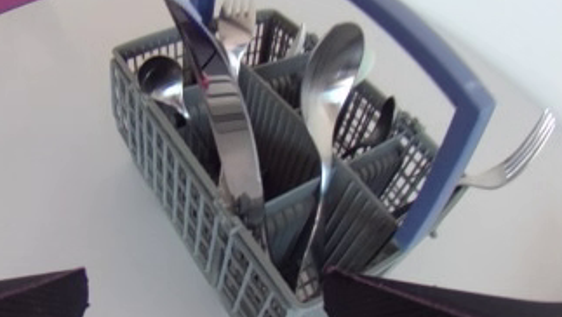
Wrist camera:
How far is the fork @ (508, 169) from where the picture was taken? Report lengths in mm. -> 214 mm.
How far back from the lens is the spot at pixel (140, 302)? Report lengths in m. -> 0.259 m.
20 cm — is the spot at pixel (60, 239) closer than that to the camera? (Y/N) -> N.
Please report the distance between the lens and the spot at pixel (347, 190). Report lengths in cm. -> 22.2 cm.
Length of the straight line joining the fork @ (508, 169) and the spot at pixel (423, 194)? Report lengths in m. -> 0.089 m.
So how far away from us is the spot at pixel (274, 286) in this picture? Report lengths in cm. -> 17.0 cm.
